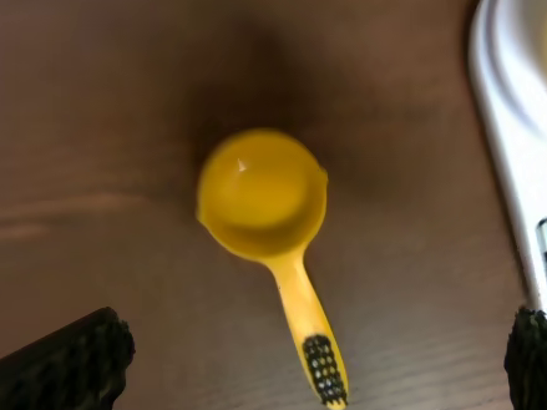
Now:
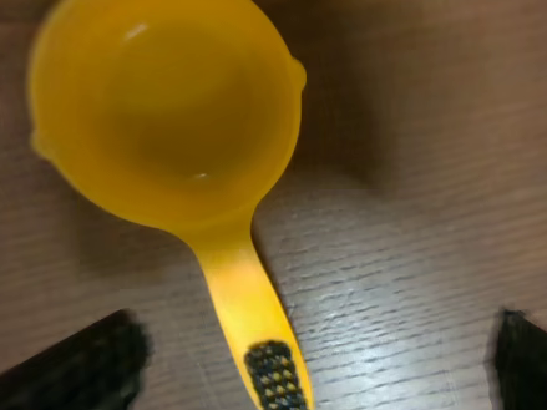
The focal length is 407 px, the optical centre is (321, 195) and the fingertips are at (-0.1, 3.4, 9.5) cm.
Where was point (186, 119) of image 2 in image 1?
[267, 204]
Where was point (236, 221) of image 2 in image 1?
[295, 253]
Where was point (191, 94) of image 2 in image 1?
[269, 191]
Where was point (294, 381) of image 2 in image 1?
[334, 366]
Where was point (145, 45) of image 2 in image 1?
[246, 170]
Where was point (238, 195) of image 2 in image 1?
[296, 238]
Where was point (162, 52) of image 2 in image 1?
[255, 172]
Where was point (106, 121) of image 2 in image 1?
[229, 208]
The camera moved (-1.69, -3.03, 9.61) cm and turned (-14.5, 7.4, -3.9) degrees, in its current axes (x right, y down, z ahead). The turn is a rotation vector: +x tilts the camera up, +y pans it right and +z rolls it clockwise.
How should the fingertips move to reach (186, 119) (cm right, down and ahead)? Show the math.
In image 1: (267, 204)
Lens distortion: small
Corrected for the turn = (267, 204) rotated by (14.5, -7.4, 3.9) degrees = (213, 92)
Parallax in x = 213 - 186 = 27 px
Pixels from centre = 213 - 321 = -108 px
Depth = (focal length * move right - pixels from centre * move ahead) / parallax = (407 * (-1.69) - (-108) * 9.61) / 27 = (-687.83 - (-1037.88)) / 27 = 350.05 / 27 = 13.0 cm
Right of the camera = (x - centre x) * depth / focal length = (186 - 321) * 13.0 / 407 = -4.3 cm
Down from the camera = (y - centre y) * depth / focal length = (119 - 195) * 13.0 / 407 = -2.4 cm
From the fingertips = (right, down, depth) - fingertips = (-4.3, -2.4, 13.0) - (-0.1, 3.4, 9.5) = (-4.2, -5.8, 3.5) cm
Is that point where the fingertips would close? no
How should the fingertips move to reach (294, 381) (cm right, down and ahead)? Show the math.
In image 1: (334, 366)
Lens distortion: small
Corrected for the turn = (334, 366) rotated by (14.5, -7.4, 3.9) degrees = (274, 254)
Parallax in y = 254 - 381 = -127 px
Pixels from centre = 254 - 195 = 59 px
Depth = (focal length * move down - pixels from centre * move ahead) / parallax = (407 * (-3.03) - 59 * 9.61) / (-127) = (-1233.21 - 566.99) / (-127) = -1800.2 / (-127) = 14.2 cm
Right of the camera = (x - centre x) * depth / focal length = (294 - 321) * 14.2 / 407 = -0.9 cm
Down from the camera = (y - centre y) * depth / focal length = (381 - 195) * 14.2 / 407 = 6.5 cm
From the fingertips = (right, down, depth) - fingertips = (-0.9, 6.5, 14.2) - (-0.1, 3.4, 9.5) = (-0.8, 3.1, 4.7) cm
Is that point where the fingertips would close? no
